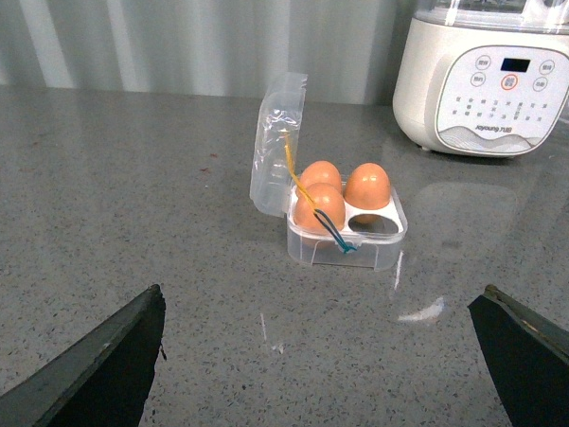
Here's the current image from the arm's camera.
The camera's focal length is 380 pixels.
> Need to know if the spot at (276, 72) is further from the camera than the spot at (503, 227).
yes
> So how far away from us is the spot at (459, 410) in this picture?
8.3 inches
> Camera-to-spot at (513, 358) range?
3.3 inches
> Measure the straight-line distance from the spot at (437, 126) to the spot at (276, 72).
14.0 inches
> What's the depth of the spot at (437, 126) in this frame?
19.1 inches
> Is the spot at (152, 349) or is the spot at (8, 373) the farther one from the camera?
the spot at (8, 373)
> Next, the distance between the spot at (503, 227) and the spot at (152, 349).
15.2 inches
